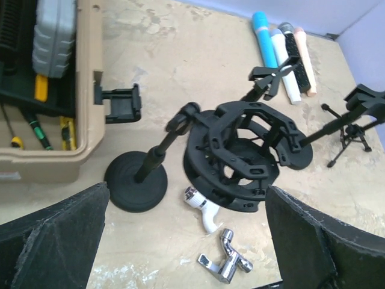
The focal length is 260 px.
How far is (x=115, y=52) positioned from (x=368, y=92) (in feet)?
1.630

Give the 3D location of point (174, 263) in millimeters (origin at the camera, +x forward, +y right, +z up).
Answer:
(435, -30, -201)

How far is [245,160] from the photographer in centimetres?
24.8

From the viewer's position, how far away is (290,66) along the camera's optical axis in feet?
1.237

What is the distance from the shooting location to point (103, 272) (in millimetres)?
393

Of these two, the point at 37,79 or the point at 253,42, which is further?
the point at 253,42

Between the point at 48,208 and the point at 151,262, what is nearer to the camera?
the point at 48,208

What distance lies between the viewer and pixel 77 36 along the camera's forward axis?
0.346m

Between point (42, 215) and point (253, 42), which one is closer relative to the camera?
point (42, 215)

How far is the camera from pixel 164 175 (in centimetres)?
48.2

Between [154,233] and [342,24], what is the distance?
3.160 feet

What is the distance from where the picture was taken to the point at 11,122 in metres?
0.422

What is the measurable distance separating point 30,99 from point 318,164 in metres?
0.630

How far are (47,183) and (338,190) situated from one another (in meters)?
0.645

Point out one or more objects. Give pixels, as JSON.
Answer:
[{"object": "empty ring-shaped shock mount", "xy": [237, 150]}]

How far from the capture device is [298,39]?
30.40 inches

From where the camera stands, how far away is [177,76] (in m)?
0.591

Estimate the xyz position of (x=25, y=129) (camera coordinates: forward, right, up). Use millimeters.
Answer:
(425, -270, 24)
